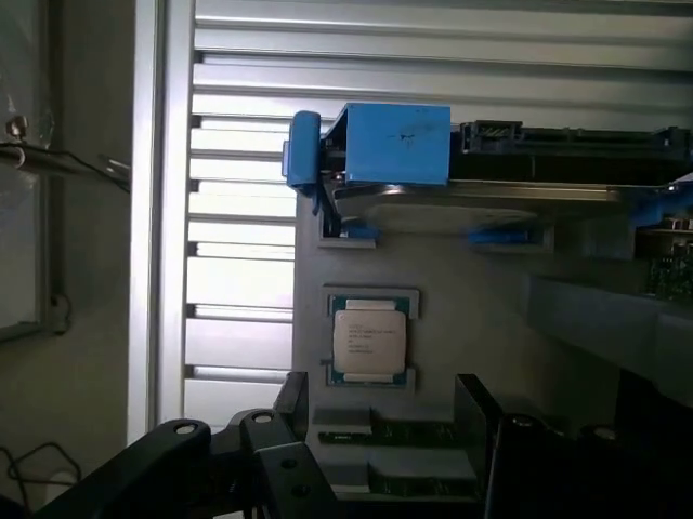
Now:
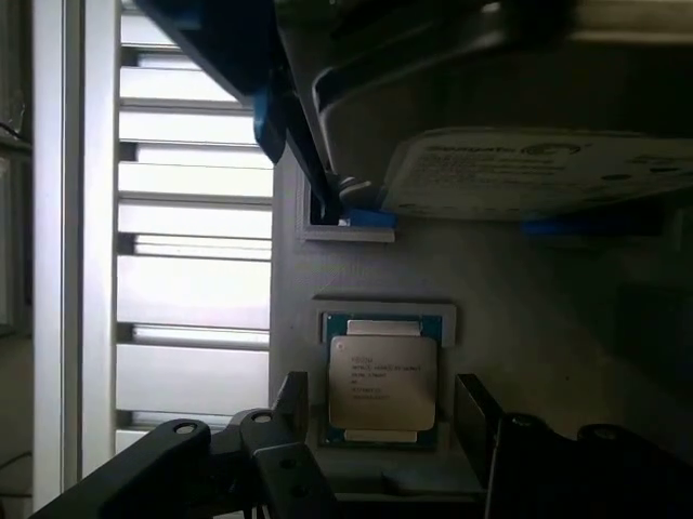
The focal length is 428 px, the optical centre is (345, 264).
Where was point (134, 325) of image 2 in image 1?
[196, 306]
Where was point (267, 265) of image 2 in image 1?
[292, 263]
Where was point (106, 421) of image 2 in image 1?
[178, 374]
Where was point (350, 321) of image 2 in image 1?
[348, 300]
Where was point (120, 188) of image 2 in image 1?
[190, 211]
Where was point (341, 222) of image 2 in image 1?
[342, 234]
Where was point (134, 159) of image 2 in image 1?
[198, 190]
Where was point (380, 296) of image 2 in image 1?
[368, 284]
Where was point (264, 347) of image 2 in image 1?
[289, 320]
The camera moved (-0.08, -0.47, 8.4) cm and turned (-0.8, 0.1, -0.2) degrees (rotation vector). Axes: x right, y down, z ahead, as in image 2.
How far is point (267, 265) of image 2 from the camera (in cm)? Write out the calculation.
In image 1: (292, 263)
Lens distortion: small
With the camera's turn undone = (292, 263) rotated by (0.8, -0.1, 0.2) degrees = (291, 257)
Disparity in x = 291 - 267 = 24 px
Pixels from centre = 291 - 345 = -54 px
Depth = (focal length * move right - pixels from centre * move ahead) / disparity = (428 * (-0.08) - (-54) * 8.4) / 24 = (-34.24 - (-453.6)) / 24 = 419.36 / 24 = 17.5 cm
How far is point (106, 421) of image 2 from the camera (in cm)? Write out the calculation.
In image 1: (178, 374)
Lens distortion: small
With the camera's turn undone = (178, 374) rotated by (0.8, -0.1, 0.2) degrees = (177, 367)
Disparity in x = 177 - 106 = 71 px
Pixels from centre = 177 - 345 = -168 px
Depth = (focal length * move right - pixels from centre * move ahead) / disparity = (428 * (-0.08) - (-168) * 8.4) / 71 = (-34.24 - (-1411.2)) / 71 = 1376.96 / 71 = 19.4 cm
